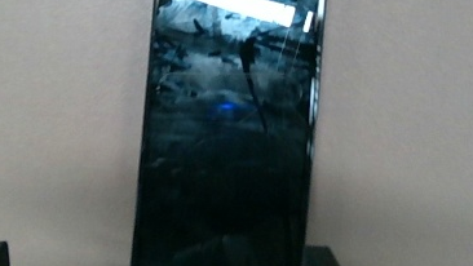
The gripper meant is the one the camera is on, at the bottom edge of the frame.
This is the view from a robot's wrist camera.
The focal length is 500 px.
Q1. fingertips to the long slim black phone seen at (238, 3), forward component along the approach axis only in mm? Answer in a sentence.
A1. The long slim black phone seen at (238, 3) is 43 mm ahead.

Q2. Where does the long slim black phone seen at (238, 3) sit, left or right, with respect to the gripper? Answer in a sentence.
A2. It's right for the long slim black phone seen at (238, 3).

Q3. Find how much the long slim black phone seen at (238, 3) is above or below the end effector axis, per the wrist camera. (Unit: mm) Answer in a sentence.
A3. Moving 84 mm up aligns it.

